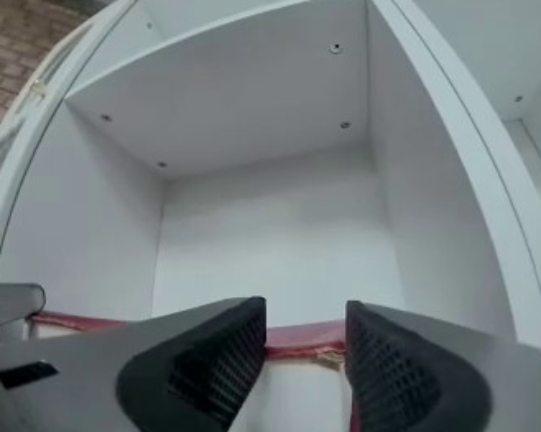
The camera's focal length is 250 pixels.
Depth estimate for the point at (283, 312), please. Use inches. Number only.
13.9
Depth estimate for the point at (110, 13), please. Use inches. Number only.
14.2
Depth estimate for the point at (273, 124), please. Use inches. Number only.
13.7
